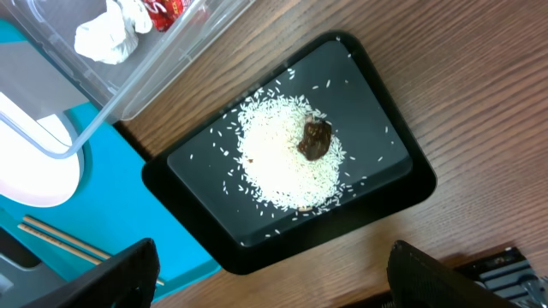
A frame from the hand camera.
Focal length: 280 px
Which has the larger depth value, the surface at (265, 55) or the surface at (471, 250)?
The surface at (471, 250)

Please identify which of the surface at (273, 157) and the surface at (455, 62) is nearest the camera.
The surface at (455, 62)

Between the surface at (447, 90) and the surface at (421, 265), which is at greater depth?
The surface at (447, 90)

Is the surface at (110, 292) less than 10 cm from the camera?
Yep

